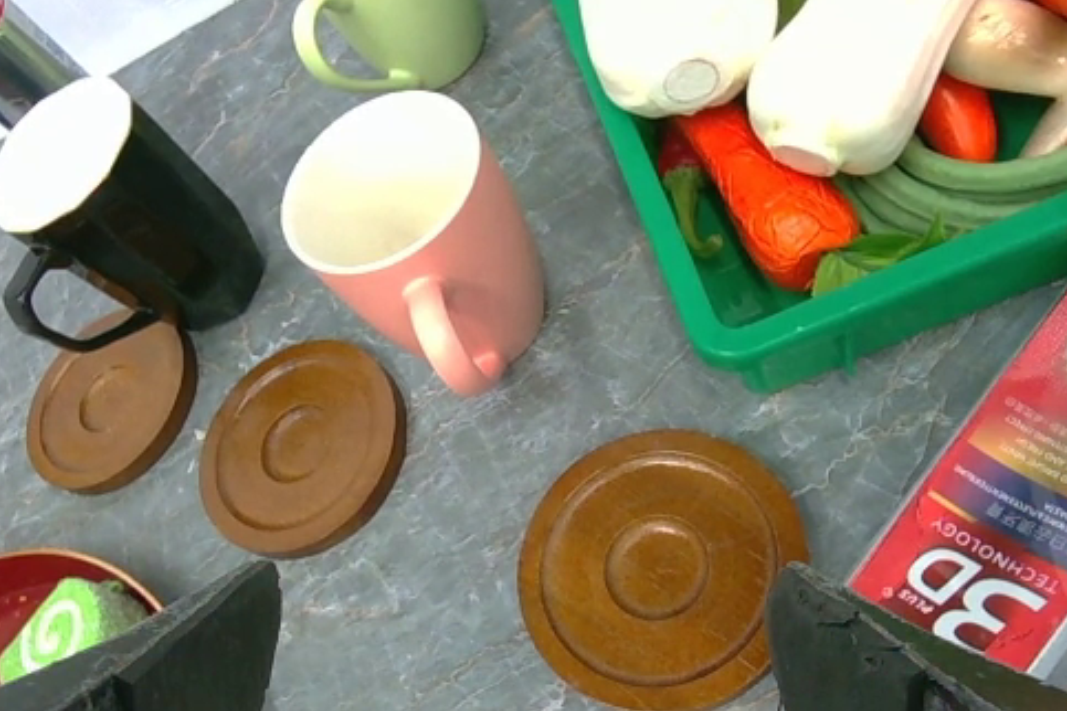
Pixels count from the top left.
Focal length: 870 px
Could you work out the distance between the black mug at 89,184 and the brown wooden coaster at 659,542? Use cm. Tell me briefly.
Best guess: 28.4 cm.
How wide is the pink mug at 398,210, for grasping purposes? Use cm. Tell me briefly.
About 7.7 cm.
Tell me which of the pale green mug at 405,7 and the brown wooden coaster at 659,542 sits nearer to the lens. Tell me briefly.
Looks like the brown wooden coaster.
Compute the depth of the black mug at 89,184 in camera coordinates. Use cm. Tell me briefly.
36.8 cm or so.
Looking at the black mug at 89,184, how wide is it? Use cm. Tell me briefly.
Probably around 9.6 cm.
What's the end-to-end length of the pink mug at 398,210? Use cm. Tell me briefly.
Around 11.6 cm long.
